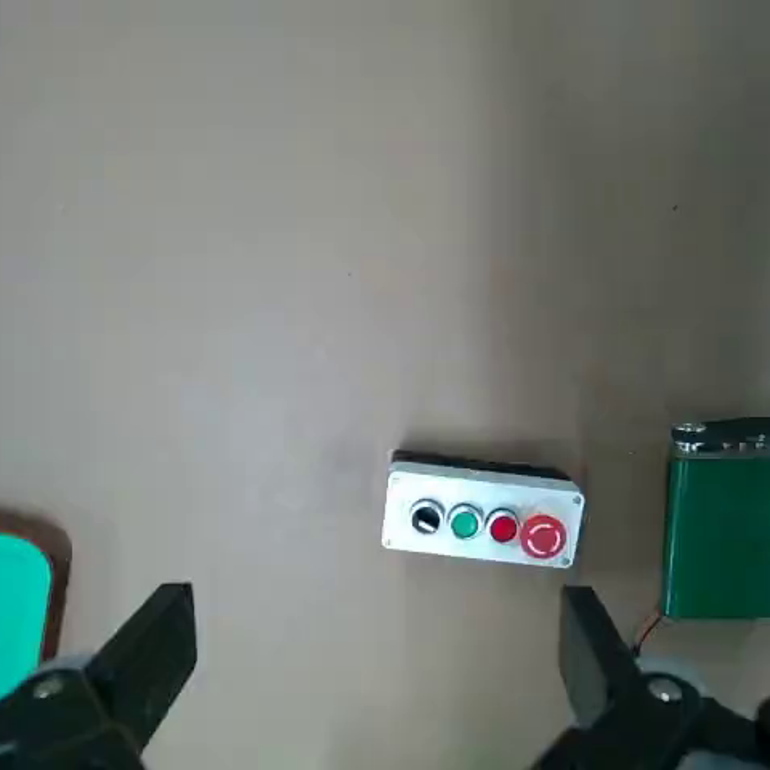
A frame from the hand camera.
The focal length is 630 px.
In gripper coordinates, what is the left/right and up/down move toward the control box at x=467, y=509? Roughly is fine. Shift 5 centimeters to the right and 9 centimeters down.
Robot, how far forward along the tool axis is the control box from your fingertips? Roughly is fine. It's 37 centimeters.
